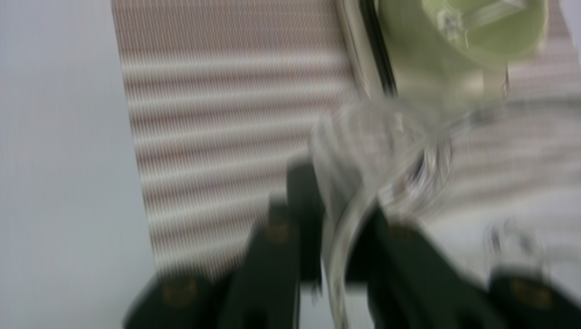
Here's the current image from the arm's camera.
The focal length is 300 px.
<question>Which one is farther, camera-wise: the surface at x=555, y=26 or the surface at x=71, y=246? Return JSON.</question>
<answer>{"estimate": "surface at x=555, y=26"}</answer>
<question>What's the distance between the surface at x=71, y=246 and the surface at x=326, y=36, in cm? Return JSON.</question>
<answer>{"estimate_cm": 21.2}</answer>
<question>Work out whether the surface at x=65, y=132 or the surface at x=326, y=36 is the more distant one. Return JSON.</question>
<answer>{"estimate": "surface at x=326, y=36"}</answer>
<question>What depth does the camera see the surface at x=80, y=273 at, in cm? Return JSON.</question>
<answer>{"estimate_cm": 15.0}</answer>
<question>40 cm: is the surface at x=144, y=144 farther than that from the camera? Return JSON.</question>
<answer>{"estimate": false}</answer>
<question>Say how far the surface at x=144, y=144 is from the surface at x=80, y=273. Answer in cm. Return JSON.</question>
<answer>{"estimate_cm": 7.4}</answer>
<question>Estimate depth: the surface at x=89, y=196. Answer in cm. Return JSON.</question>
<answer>{"estimate_cm": 15.7}</answer>
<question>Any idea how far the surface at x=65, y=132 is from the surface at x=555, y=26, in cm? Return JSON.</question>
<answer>{"estimate_cm": 47.4}</answer>
